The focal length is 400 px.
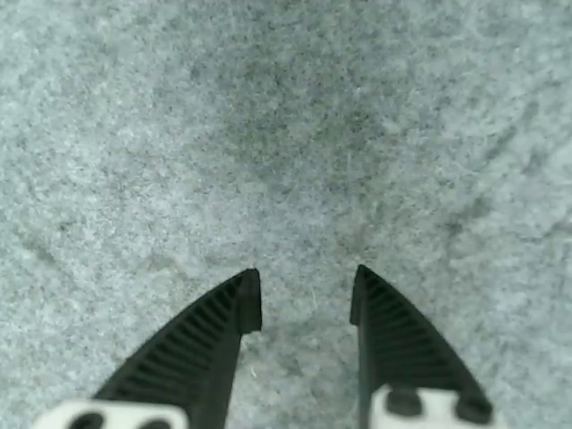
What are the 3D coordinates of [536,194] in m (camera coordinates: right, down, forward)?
(0.095, -0.008, 0.153)

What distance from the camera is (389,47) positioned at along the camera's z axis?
138 mm

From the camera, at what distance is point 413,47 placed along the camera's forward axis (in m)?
0.138

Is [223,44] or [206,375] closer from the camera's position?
[206,375]

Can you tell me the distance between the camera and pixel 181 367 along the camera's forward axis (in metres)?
0.090

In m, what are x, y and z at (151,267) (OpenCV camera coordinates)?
(-0.054, 0.021, 0.163)

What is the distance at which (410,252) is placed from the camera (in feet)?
0.525

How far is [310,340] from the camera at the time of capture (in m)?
0.172

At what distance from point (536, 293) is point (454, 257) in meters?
0.039

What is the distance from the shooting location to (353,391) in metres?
0.178

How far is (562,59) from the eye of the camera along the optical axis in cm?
13.9

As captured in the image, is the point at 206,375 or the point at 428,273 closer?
the point at 206,375

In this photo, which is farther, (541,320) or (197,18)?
(541,320)

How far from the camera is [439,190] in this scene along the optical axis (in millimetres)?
153

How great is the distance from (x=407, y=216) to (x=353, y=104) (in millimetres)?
48

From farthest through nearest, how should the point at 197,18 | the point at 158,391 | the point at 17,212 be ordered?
1. the point at 17,212
2. the point at 197,18
3. the point at 158,391

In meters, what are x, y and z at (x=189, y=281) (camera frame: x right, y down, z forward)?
(-0.039, 0.027, 0.165)

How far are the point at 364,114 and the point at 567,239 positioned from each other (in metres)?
0.094

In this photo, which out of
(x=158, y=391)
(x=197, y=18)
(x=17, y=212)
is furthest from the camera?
(x=17, y=212)

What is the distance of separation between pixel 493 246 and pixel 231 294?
0.106m

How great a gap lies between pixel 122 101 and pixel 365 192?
9.5 cm

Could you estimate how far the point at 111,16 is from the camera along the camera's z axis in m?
0.136
